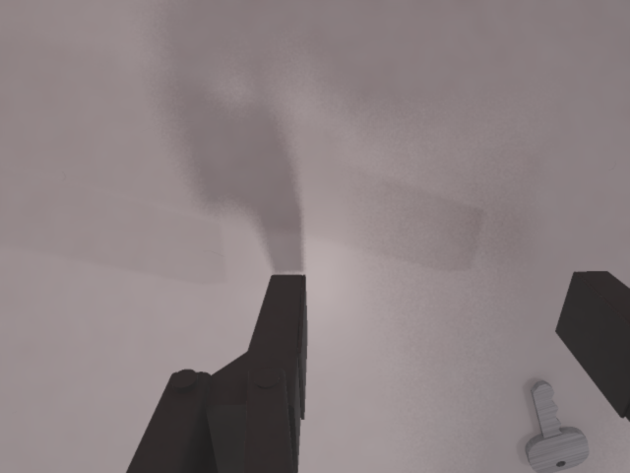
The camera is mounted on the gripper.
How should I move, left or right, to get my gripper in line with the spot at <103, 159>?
left

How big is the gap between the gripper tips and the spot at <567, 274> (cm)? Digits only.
5.2

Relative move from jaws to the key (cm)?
right 6.3, down 8.0, forward 1.9

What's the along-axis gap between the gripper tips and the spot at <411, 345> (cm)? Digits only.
1.8

